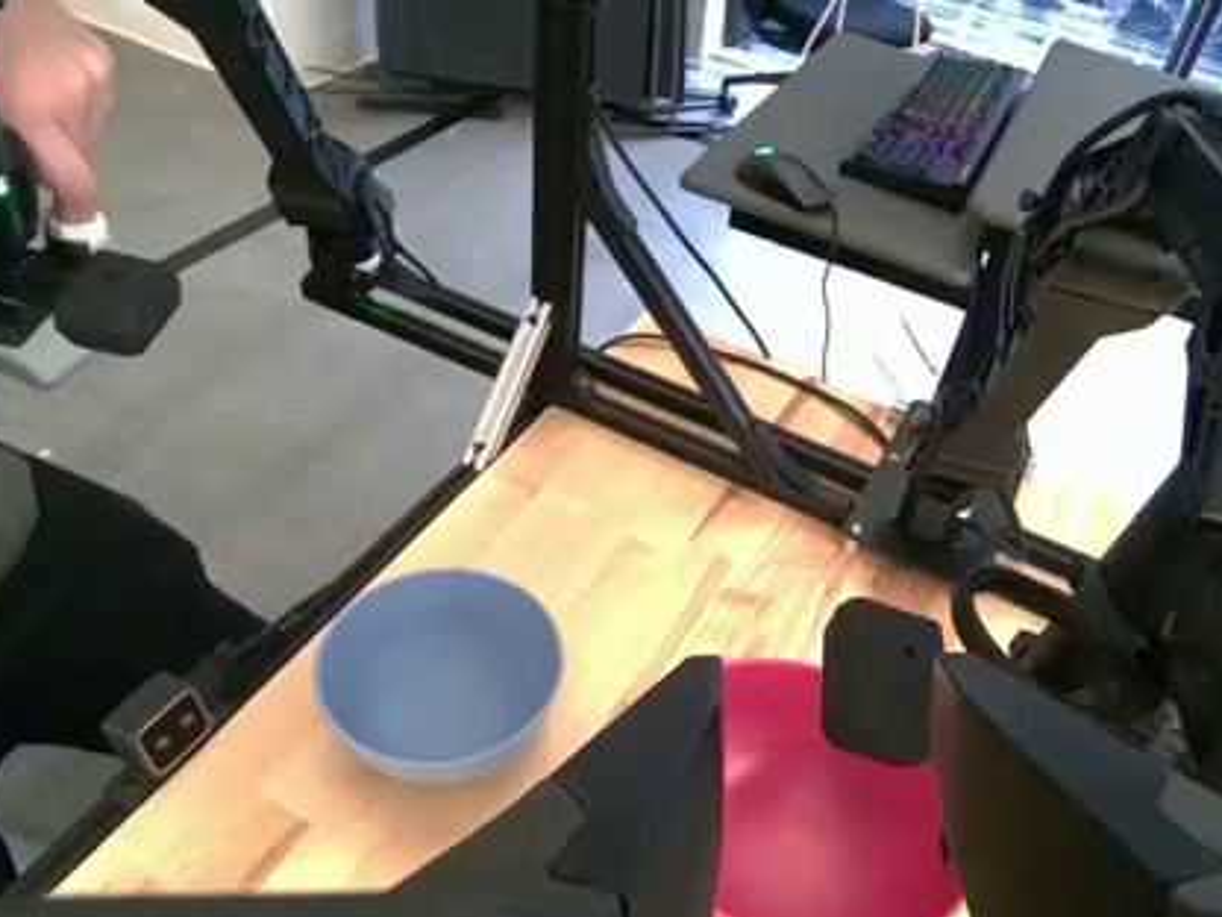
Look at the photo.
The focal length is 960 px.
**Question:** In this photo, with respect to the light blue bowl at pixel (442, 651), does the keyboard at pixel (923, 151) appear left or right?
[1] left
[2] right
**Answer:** [2]

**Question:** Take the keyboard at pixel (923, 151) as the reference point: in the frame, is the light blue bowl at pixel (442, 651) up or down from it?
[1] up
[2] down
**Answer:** [2]

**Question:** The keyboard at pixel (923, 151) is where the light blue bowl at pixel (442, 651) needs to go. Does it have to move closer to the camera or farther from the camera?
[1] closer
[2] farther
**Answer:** [2]

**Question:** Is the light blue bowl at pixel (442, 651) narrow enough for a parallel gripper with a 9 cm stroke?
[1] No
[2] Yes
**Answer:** [1]

